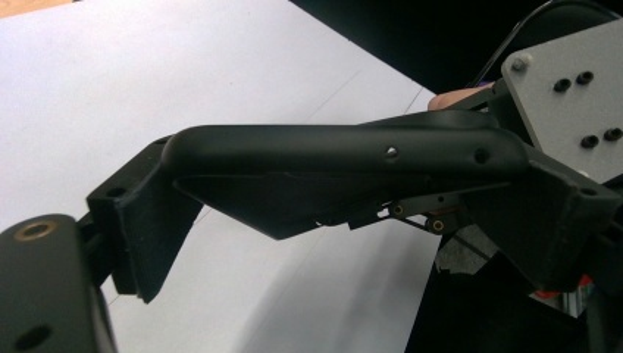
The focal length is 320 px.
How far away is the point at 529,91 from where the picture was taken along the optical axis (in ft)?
0.391

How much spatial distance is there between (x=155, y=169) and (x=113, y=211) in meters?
0.014

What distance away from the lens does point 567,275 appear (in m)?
0.075

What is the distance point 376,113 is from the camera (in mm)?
438

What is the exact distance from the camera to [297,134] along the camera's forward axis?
0.232ft

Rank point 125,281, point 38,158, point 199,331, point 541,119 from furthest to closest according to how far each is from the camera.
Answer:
point 38,158
point 199,331
point 541,119
point 125,281

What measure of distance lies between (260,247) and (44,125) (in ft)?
0.706

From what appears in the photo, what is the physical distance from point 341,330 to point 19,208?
258 millimetres

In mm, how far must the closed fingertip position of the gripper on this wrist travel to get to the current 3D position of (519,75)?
83

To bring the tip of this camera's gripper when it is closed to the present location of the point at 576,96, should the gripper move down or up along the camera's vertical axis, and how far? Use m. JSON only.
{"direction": "up", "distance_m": 0.024}

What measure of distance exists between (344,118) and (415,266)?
20.0cm

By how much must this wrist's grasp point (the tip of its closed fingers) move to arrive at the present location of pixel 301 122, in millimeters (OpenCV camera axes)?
(-16, -60, 273)

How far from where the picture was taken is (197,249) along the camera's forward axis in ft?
0.836

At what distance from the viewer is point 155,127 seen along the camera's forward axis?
0.309 meters

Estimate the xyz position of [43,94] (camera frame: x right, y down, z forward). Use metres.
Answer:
(-0.246, -0.075, 0.290)

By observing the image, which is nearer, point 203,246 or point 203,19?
point 203,246

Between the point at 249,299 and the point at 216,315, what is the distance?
2.6 cm

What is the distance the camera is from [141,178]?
0.074m

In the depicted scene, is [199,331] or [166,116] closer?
[199,331]

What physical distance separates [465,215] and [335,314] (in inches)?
5.71

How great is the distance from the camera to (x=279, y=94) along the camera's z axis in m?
0.396

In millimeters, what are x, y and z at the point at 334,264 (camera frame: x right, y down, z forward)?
(20, 79, 288)

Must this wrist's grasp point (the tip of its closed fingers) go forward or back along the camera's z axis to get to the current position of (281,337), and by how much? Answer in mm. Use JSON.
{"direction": "forward", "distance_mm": 130}

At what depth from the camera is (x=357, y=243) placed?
12.15 inches

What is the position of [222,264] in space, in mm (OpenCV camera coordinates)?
(-71, 70, 255)

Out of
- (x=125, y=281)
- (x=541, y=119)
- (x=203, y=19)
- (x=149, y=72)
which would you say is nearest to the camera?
(x=125, y=281)
